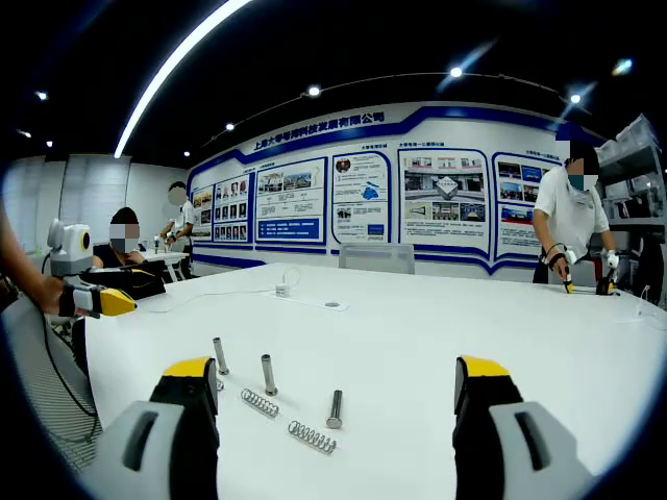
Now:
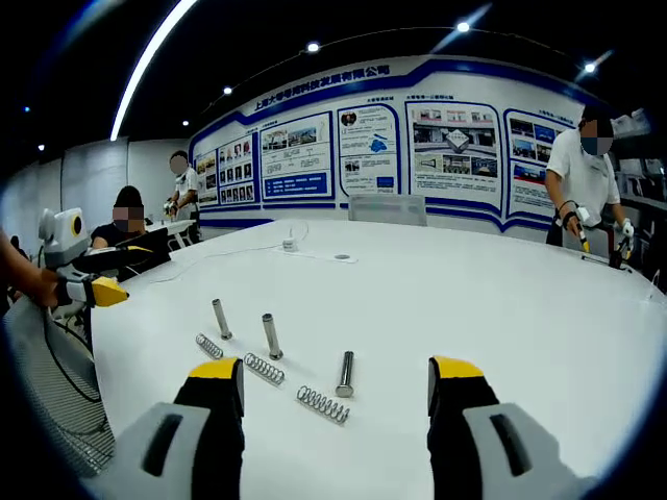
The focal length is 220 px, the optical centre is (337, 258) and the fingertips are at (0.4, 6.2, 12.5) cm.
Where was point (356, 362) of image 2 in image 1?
[345, 400]
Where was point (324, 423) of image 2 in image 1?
[313, 454]
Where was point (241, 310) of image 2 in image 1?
[239, 349]
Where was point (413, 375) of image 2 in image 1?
[397, 411]
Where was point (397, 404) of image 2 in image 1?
[382, 437]
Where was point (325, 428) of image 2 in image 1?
[314, 459]
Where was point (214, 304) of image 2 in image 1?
[214, 342]
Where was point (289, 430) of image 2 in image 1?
[282, 457]
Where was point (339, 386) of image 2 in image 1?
[329, 419]
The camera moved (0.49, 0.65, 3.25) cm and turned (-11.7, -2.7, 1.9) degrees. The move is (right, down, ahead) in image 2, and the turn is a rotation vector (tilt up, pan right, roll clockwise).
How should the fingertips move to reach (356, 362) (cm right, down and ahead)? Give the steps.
Same point in image 1: (345, 400)
Lens distortion: too large to triangulate
Depth ~ 22.7 cm
Right of the camera ~ 2.2 cm
Down from the camera ~ 11.7 cm
Offset = (right, down, depth) - fingertips = (2.2, 11.7, 22.7) - (0.4, 6.2, 12.5) = (1.8, 5.5, 10.2) cm
If I closed now, would that point be between the fingertips? no
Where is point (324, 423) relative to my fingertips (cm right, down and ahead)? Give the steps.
Same point in image 1: (313, 454)
Lens distortion: too large to triangulate
Depth ~ 15.1 cm
Right of the camera ~ -1.1 cm
Down from the camera ~ 14.3 cm
Offset = (right, down, depth) - fingertips = (-1.1, 14.3, 15.1) - (0.4, 6.2, 12.5) = (-1.5, 8.1, 2.6) cm
If I closed now, would that point be between the fingertips? no
